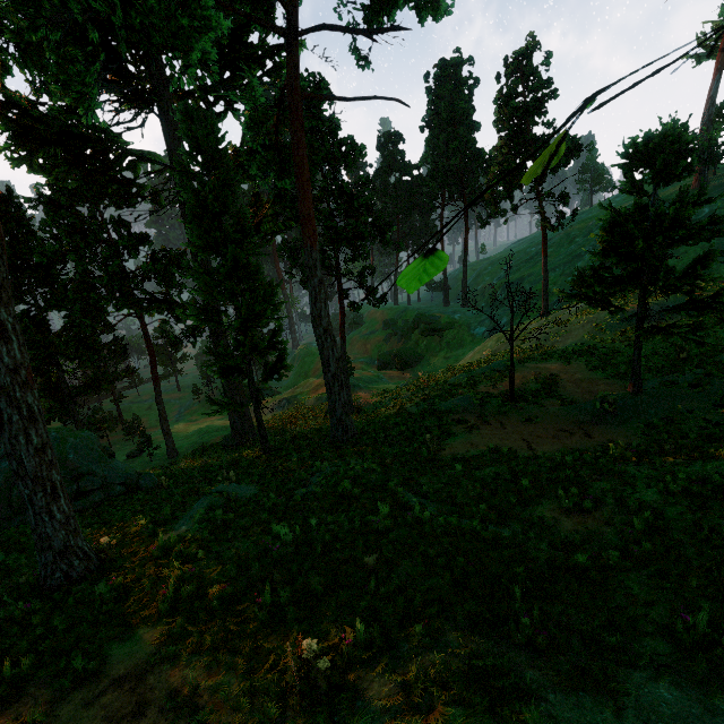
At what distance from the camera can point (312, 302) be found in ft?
52.5

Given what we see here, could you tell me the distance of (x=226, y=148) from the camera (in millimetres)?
15914

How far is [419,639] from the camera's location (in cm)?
446

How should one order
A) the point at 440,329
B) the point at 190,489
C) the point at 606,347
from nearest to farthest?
the point at 190,489 → the point at 606,347 → the point at 440,329

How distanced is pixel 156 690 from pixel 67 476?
15.1m

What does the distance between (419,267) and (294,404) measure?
1533 inches

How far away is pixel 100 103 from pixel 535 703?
12783 millimetres

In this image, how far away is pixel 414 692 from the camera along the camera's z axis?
3.67 meters

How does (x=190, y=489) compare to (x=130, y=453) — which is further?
(x=130, y=453)

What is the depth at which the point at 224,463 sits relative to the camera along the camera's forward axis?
1934cm

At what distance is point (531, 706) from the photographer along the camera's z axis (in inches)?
137

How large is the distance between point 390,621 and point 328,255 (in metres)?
22.5

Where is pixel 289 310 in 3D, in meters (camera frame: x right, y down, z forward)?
(-16.07, -11.34, 79.75)

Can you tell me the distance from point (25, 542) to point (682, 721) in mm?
16444

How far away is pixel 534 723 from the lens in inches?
129

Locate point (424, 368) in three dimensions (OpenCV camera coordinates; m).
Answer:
(9.12, 0.90, 52.59)

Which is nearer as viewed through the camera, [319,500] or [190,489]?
[319,500]

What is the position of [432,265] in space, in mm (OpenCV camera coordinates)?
(157, -215, 803)

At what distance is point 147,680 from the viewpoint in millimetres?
5148

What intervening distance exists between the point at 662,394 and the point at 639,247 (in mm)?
5728

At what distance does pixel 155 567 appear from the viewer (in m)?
8.15

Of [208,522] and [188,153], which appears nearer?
[208,522]

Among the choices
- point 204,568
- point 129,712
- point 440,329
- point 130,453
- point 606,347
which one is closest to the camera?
point 129,712
